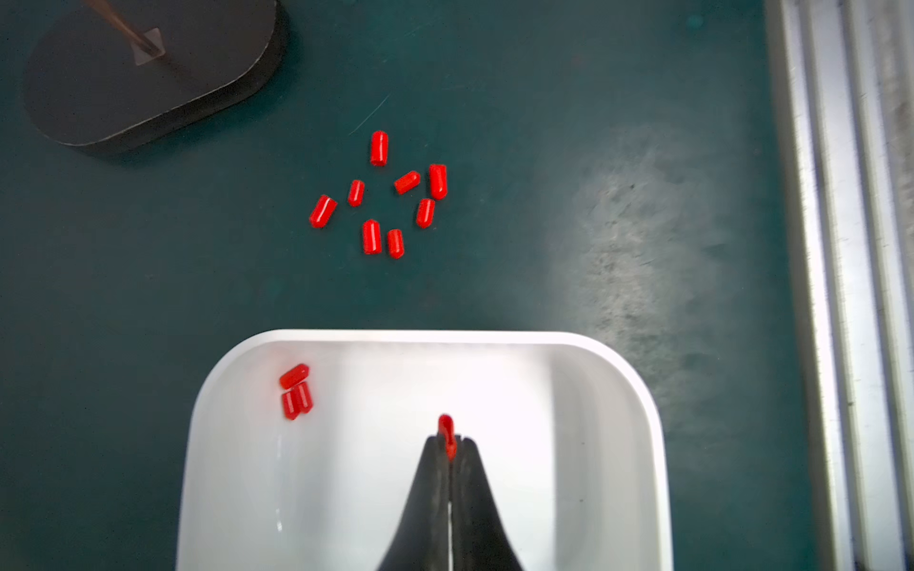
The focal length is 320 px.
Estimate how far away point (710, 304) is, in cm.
22.8
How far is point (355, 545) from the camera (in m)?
0.213
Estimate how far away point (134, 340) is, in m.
0.238
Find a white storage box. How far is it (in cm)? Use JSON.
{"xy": [293, 498], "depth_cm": 21.8}
